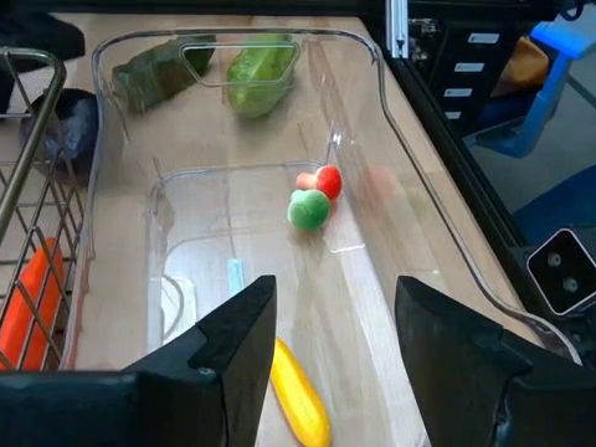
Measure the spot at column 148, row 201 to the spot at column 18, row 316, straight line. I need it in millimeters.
122
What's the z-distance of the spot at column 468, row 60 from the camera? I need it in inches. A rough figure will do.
24
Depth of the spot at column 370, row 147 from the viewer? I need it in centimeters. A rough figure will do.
37
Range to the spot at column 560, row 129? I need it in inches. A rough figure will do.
73
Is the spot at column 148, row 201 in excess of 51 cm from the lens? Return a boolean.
false
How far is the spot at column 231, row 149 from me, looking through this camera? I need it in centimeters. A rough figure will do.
35
